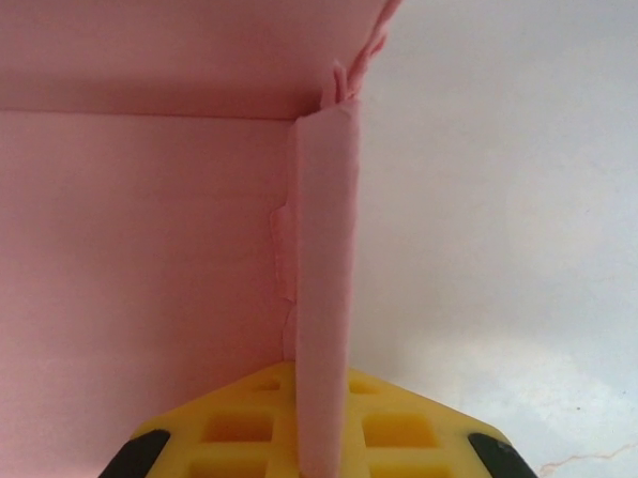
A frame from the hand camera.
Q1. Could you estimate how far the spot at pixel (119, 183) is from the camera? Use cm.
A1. It's roughly 8.0 cm from the lens.

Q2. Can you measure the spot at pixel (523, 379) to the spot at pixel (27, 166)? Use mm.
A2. roughly 124 mm

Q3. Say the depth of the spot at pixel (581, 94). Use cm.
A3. 9.8 cm, roughly.

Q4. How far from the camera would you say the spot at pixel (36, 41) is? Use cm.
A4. I'd estimate 6.7 cm.

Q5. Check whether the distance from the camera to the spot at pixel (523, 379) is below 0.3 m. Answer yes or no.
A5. Yes.

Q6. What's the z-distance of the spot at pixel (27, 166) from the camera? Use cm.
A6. About 7.6 cm from the camera.

